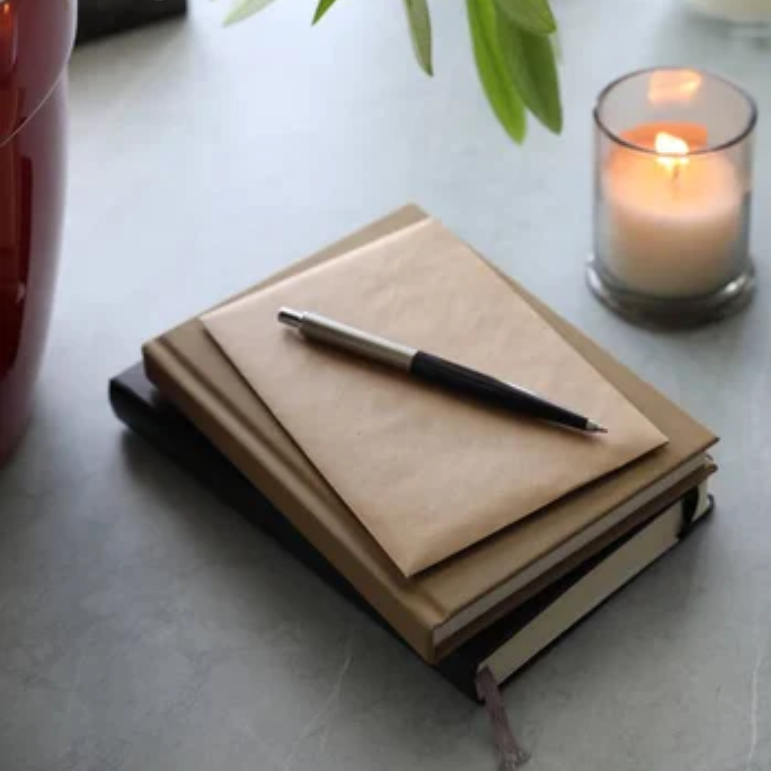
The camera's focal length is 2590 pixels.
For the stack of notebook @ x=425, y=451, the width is 5.1 inches.
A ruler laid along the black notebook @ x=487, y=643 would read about 7.5 inches.
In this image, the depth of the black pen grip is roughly 37.4 inches.
